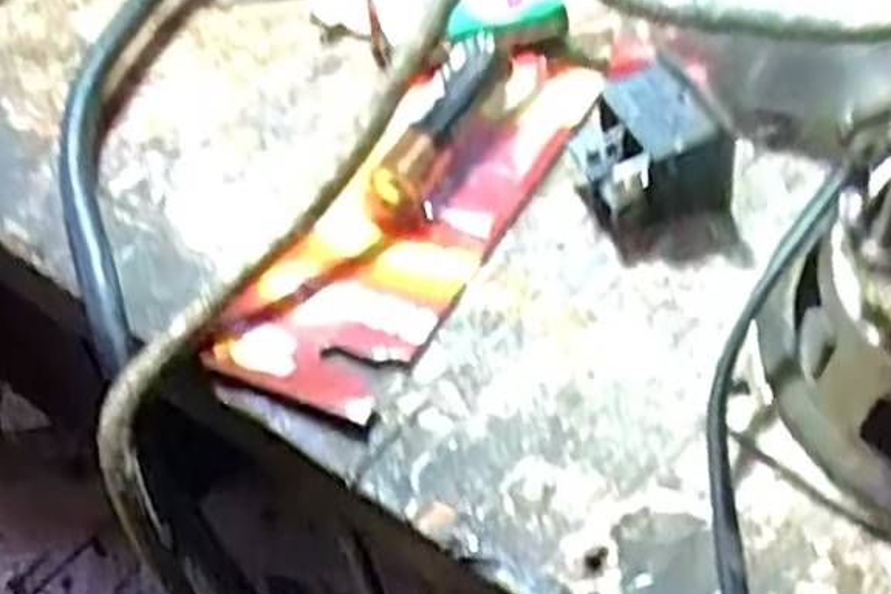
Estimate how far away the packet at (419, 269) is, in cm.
26.8
